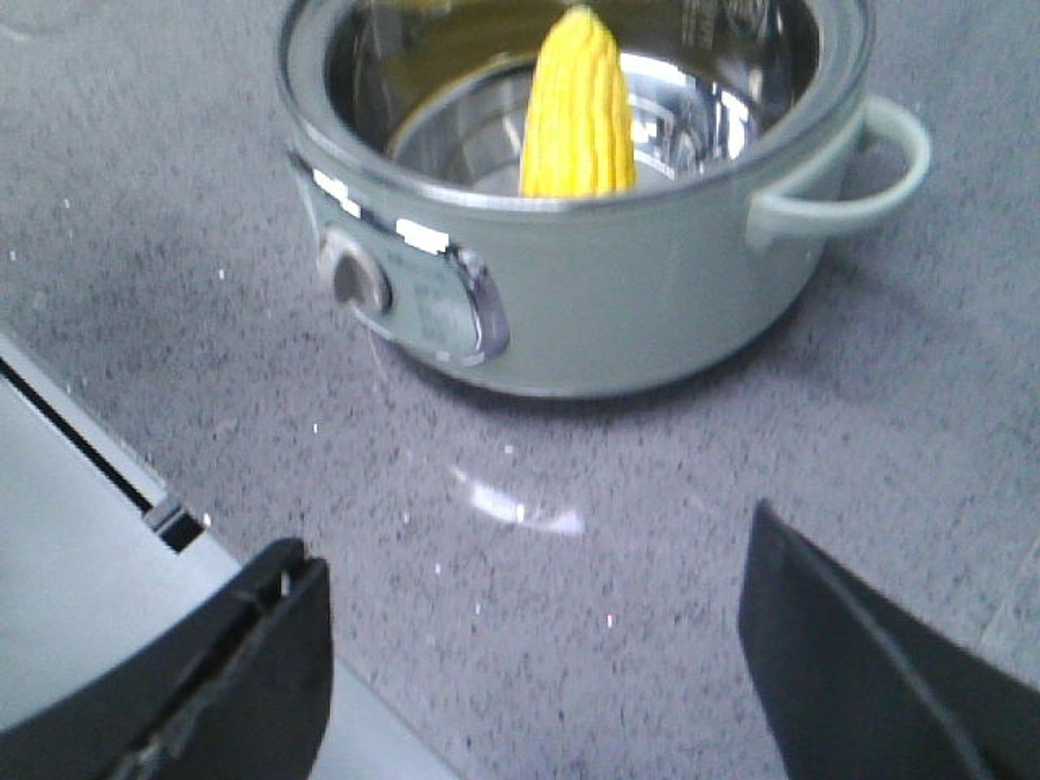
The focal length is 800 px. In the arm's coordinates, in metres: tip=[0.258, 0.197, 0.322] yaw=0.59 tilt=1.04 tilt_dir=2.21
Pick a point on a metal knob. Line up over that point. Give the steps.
Metal knob: at (348, 264)
Where the gripper would land: below the image
Error right in the image ≈ -0.077 m
Error up in the image ≈ 0.180 m
Image right, in the arm's axes = (cos(yaw), sin(yaw)) = (cos(0.59), sin(0.59)) = (0.831, 0.556)
Image up, in the arm's axes = (-sin(yaw), cos(yaw)) = (-0.556, 0.831)
Move = error right * image right + error up * image up = -0.077 * (0.831, 0.556) + 0.180 * (-0.556, 0.831) = (-0.164, 0.107) m
Target = tip + move = (0.258, 0.197) + (-0.164, 0.107) = (0.094, 0.304) m
Distance to move = sqrt((-0.164)^2 + 0.107^2) = 0.196 m
Lined up to begin with (within 0.02 m)? 0.196 >= 0.02, so no
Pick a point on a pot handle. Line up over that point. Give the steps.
Pot handle: at (777, 215)
Where the gripper would land: below the image
Error right in the image ≈ 0.080 m
Error up in the image ≈ 0.164 m
Image right, in the arm's axes = (cos(yaw), sin(yaw)) = (cos(0.59), sin(0.59)) = (0.831, 0.556)
Image up, in the arm's axes = (-sin(yaw), cos(yaw)) = (-0.556, 0.831)
Move = error right * image right + error up * image up = 0.080 * (0.831, 0.556) + 0.164 * (-0.556, 0.831) = (-0.025, 0.181) m
Target = tip + move = (0.258, 0.197) + (-0.025, 0.181) = (0.233, 0.378) m
Distance to move = sqrt((-0.025)^2 + 0.181^2) = 0.183 m
Lined up to begin with (within 0.02 m)? 0.183 >= 0.02, so no
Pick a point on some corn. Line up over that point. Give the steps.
Corn: at (579, 153)
Where the gripper would land: below the image
Error right in the image ≈ 0.016 m
Error up in the image ≈ 0.237 m
Image right, in the arm's axes = (cos(yaw), sin(yaw)) = (cos(0.59), sin(0.59)) = (0.831, 0.556)
Image up, in the arm's axes = (-sin(yaw), cos(yaw)) = (-0.556, 0.831)
Move = error right * image right + error up * image up = 0.016 * (0.831, 0.556) + 0.237 * (-0.556, 0.831) = (-0.118, 0.206) m
Target = tip + move = (0.258, 0.197) + (-0.118, 0.206) = (0.140, 0.403) m
Distance to move = sqrt((-0.118)^2 + 0.206^2) = 0.237 m
Lined up to begin with (within 0.02 m)? 0.237 >= 0.02, so no
